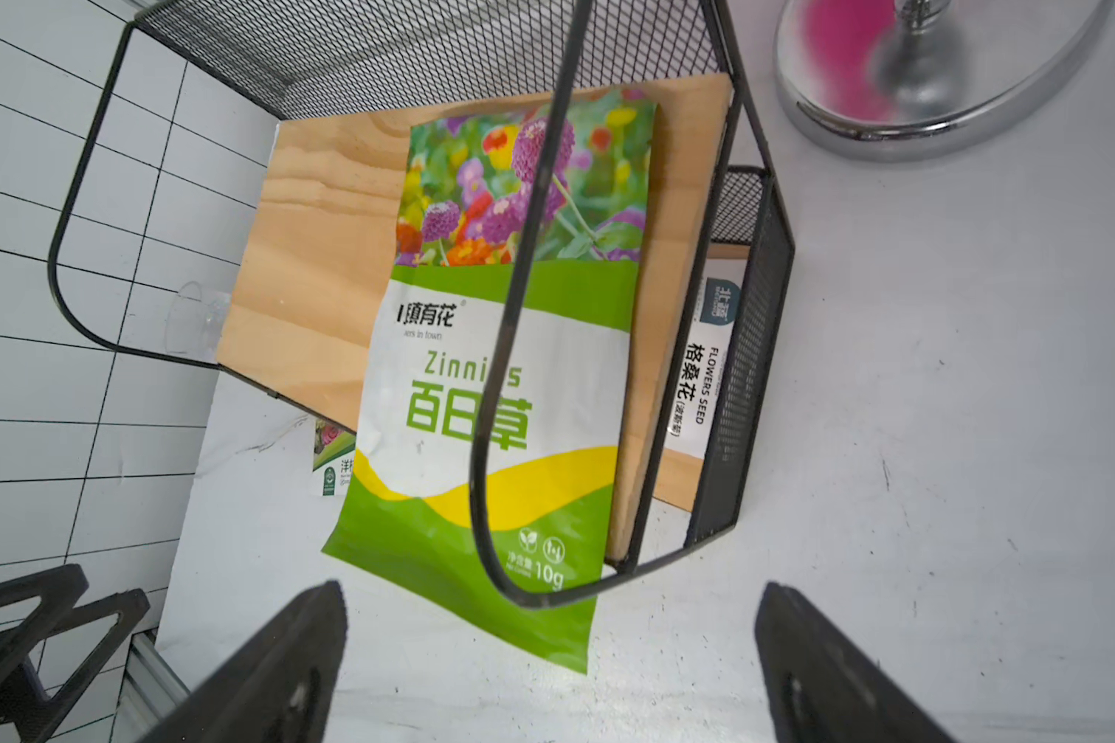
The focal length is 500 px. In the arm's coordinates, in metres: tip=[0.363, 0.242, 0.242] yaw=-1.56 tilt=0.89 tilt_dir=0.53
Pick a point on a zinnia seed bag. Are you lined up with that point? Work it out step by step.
Zinnia seed bag: pixel (441, 426)
Going straight down, the gripper lands at: (762, 531)
Gap right in the image ≈ -0.077 m
Gap up in the image ≈ 0.042 m
Image right, in the arm's axes = (cos(yaw), sin(yaw)) = (cos(-1.56), sin(-1.56)) = (0.011, -1.000)
Image up, in the arm's axes = (-sin(yaw), cos(yaw)) = (1.000, 0.011)
Move = gap right × image right + gap up × image up = -0.077 × (0.011, -1.000) + 0.042 × (1.000, 0.011) = (0.041, 0.077) m
Target = tip + move = (0.363, 0.242) + (0.041, 0.077) = (0.404, 0.319) m
Distance to move = √(0.041² + 0.077²) = 0.087 m
Lined up (within 0.02 m)? 0.087 ≥ 0.02, so no
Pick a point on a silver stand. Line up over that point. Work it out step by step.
Silver stand: pixel (947, 36)
Going straight down, the gripper lands at: (762, 531)
Gap right in the image ≈ 0.120 m
Gap up in the image ≈ 0.232 m
Image right, in the arm's axes = (cos(yaw), sin(yaw)) = (cos(-1.56), sin(-1.56)) = (0.011, -1.000)
Image up, in the arm's axes = (-sin(yaw), cos(yaw)) = (1.000, 0.011)
Move = gap right × image right + gap up × image up = 0.120 × (0.011, -1.000) + 0.232 × (1.000, 0.011) = (0.233, -0.117) m
Target = tip + move = (0.363, 0.242) + (0.233, -0.117) = (0.596, 0.125) m
Distance to move = √(0.233² + (-0.117)²) = 0.261 m
Lined up before the move (within 0.02 m)? 0.261 ≥ 0.02, so no
